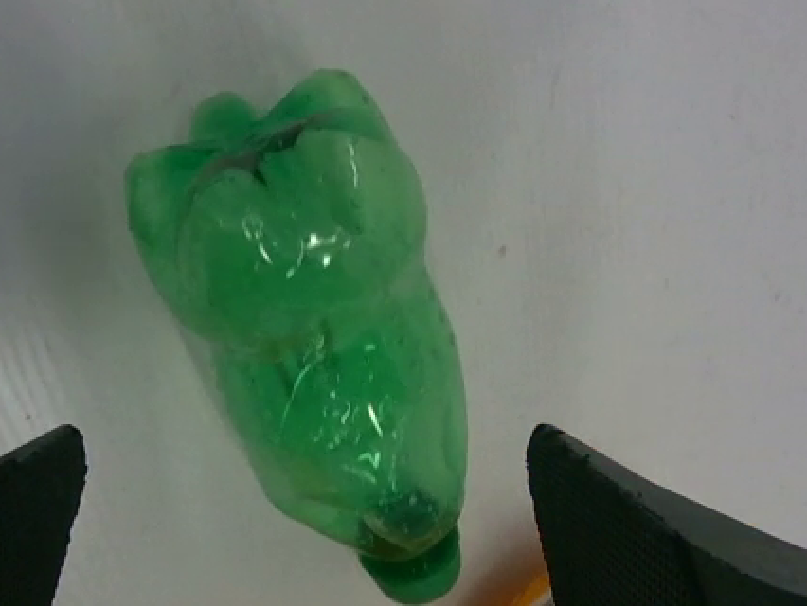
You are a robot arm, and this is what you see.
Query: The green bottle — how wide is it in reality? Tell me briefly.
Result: For the green bottle, the width is 0.057 m.
